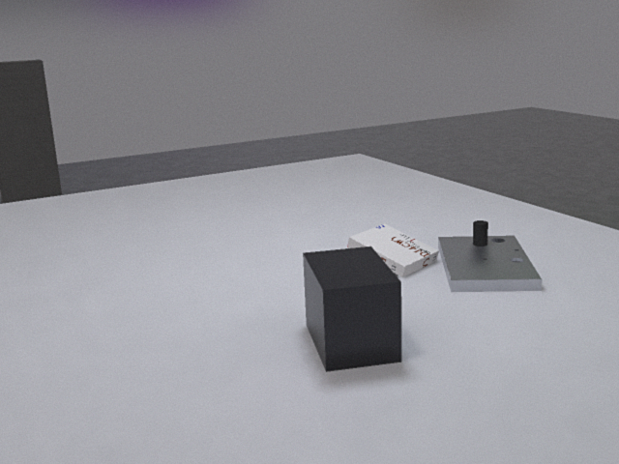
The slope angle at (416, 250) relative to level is 14 deg.
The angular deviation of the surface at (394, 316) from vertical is 0 deg.
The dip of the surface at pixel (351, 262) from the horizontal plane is 0 deg.
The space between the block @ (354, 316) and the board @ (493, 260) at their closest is 0.107m.
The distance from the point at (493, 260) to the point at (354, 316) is 0.285m.
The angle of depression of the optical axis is 17 deg.
